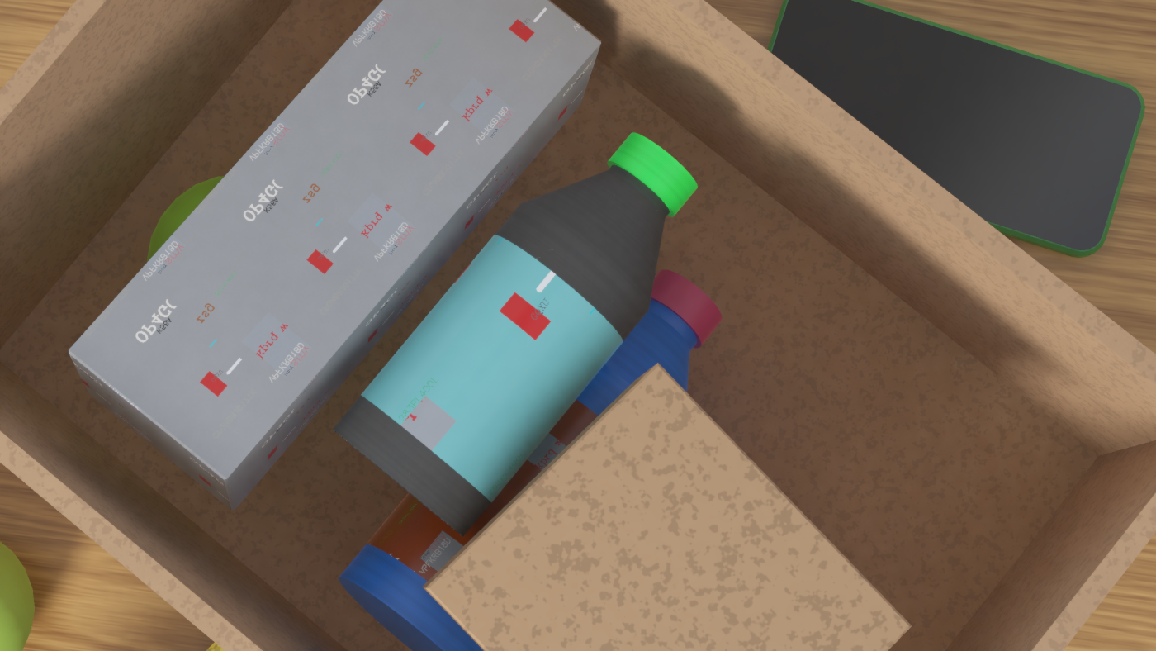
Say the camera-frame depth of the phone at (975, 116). 88.6 centimetres
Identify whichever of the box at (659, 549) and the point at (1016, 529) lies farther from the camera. the point at (1016, 529)
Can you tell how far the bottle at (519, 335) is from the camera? 73.9 centimetres
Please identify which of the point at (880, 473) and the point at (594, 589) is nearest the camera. the point at (594, 589)
